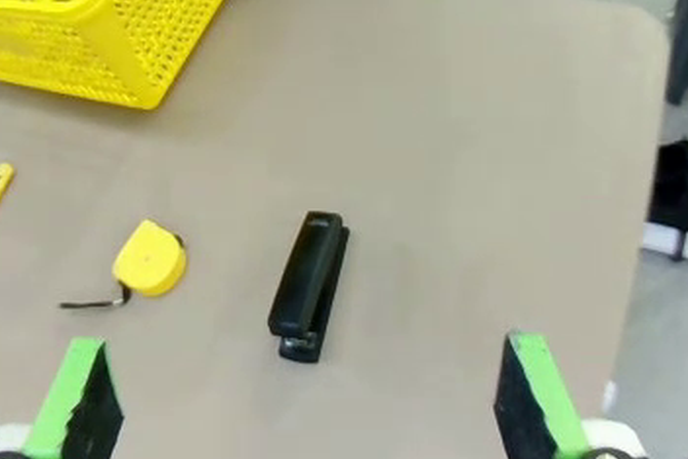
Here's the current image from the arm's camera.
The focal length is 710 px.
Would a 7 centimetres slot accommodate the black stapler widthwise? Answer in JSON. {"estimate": true}
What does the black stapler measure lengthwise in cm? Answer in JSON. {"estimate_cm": 11.8}
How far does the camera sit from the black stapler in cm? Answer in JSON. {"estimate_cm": 53.0}
